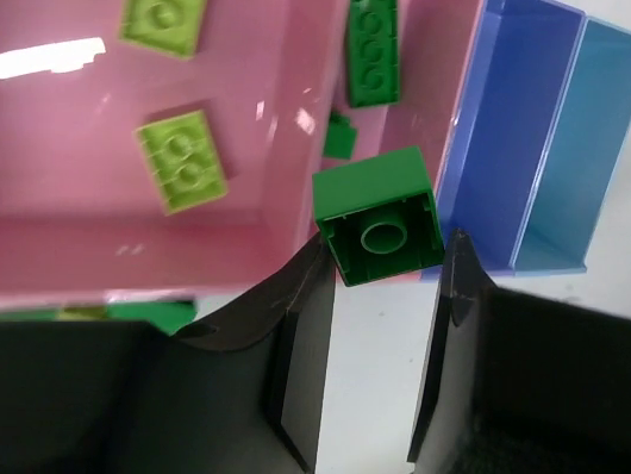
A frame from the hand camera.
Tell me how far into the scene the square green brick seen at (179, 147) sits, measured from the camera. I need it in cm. Maybe 23.7 cm.
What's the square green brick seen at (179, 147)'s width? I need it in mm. 33 mm or so.
